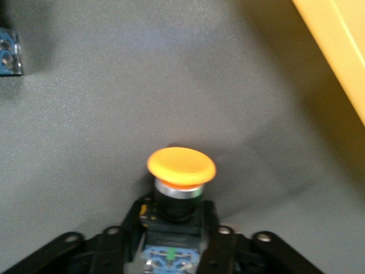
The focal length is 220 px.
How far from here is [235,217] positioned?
0.17 meters

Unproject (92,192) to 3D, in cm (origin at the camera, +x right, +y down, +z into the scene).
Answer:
(-6.3, 3.8, 15.2)

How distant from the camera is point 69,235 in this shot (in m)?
0.11

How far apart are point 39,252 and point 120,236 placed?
3.6cm

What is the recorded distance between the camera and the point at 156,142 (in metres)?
0.14

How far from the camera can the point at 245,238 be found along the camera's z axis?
0.12 meters

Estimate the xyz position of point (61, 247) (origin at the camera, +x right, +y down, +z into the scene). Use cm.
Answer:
(-5.7, 5.1, 10.2)

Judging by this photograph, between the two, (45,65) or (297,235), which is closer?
(45,65)

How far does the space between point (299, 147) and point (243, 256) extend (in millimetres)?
87

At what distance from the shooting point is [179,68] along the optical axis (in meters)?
0.13

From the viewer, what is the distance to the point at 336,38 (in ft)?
0.34

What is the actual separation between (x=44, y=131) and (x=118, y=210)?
7.2 cm

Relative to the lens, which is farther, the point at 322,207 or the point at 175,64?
the point at 322,207

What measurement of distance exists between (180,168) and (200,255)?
0.05 meters

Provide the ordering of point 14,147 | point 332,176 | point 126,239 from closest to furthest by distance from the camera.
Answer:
point 126,239, point 14,147, point 332,176

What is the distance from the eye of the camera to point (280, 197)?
0.534 ft

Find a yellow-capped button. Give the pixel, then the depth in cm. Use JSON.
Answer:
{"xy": [180, 168], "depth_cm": 12.6}

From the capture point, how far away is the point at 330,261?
0.602 ft
